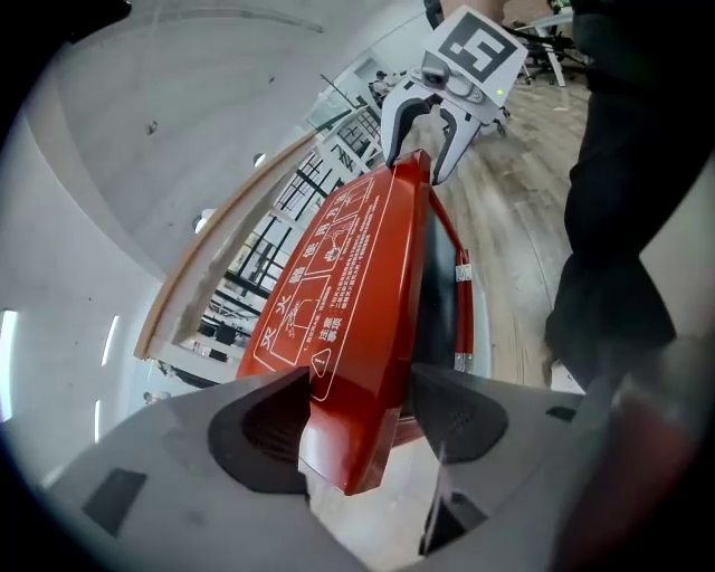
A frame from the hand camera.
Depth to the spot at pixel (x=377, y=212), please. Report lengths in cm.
Roughly 14.3 centimetres.
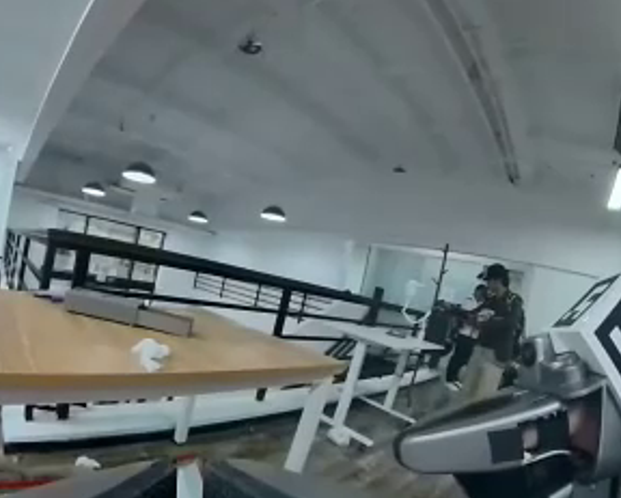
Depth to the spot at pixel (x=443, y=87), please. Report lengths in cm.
Roughly 382.0 centimetres.
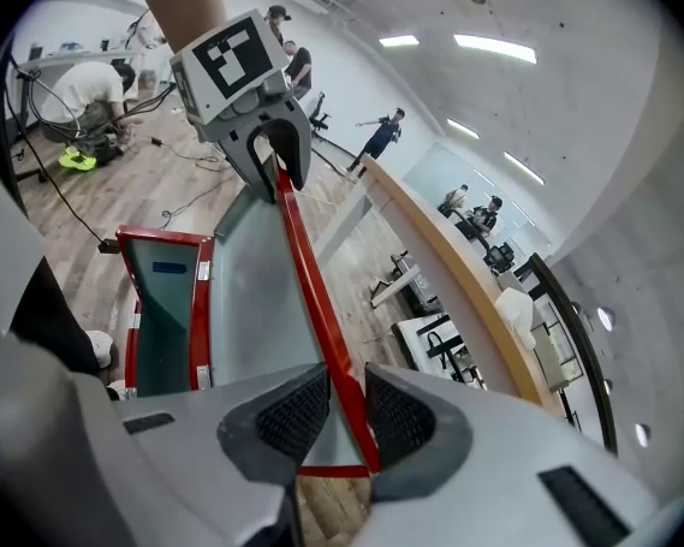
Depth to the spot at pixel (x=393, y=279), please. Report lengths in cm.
Roughly 174.5 centimetres.
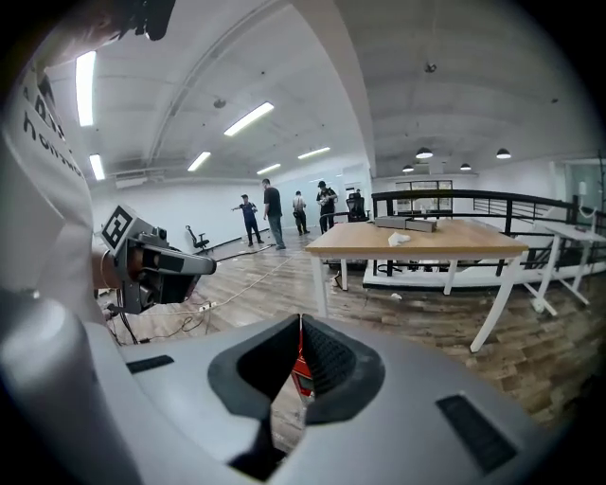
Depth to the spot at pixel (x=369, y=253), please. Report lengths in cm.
Roughly 63.0 centimetres.
